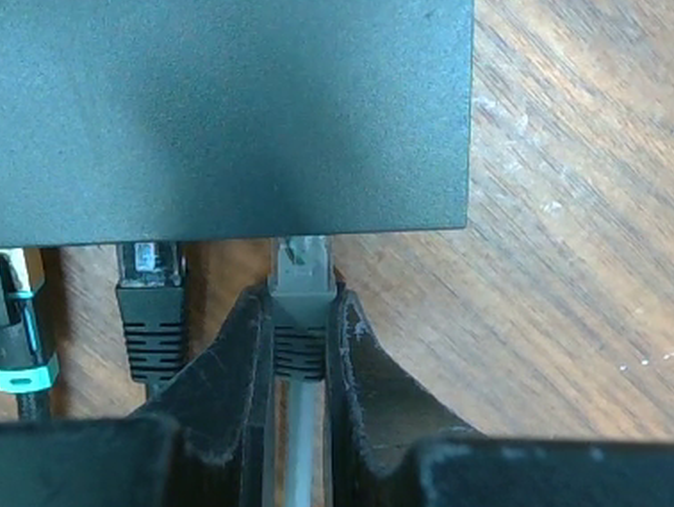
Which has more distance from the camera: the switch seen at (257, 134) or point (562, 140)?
Point (562, 140)
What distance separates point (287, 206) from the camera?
0.118 metres
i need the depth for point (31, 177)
0.113 metres
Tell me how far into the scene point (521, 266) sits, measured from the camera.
0.154 metres
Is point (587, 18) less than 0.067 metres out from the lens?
No
